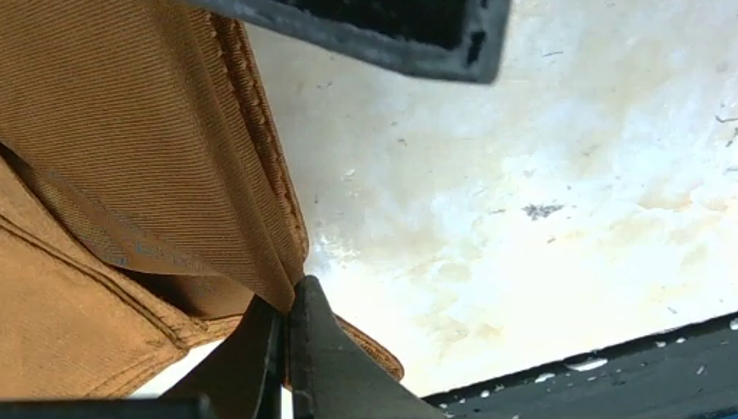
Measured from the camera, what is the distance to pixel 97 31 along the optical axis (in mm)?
134

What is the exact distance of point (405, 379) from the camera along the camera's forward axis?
0.805 ft

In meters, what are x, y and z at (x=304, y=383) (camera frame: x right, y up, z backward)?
(-0.009, -0.024, -0.086)

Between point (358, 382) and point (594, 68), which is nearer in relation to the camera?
point (358, 382)

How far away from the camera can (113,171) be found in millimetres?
148

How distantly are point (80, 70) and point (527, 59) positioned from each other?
116 mm

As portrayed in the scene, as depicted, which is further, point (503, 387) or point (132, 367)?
point (503, 387)

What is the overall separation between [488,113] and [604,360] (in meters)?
0.131

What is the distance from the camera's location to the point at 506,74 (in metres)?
0.176

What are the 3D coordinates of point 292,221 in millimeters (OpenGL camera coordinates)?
(-23, -4, -181)

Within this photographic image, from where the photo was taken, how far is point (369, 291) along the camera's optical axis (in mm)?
214

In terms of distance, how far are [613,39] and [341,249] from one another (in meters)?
0.097

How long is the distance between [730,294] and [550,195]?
97mm

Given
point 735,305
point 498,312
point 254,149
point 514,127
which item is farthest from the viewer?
point 735,305

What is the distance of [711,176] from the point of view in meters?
0.214

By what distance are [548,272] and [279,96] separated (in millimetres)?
117

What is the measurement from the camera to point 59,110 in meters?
0.142

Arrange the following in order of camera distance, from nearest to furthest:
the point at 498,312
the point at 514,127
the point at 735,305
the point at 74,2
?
the point at 74,2 → the point at 514,127 → the point at 498,312 → the point at 735,305

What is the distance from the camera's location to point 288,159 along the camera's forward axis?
0.581 ft

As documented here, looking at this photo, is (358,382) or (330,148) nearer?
(358,382)

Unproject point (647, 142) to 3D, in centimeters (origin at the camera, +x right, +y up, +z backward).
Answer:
(8.3, 2.0, -20.0)

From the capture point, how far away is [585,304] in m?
0.239
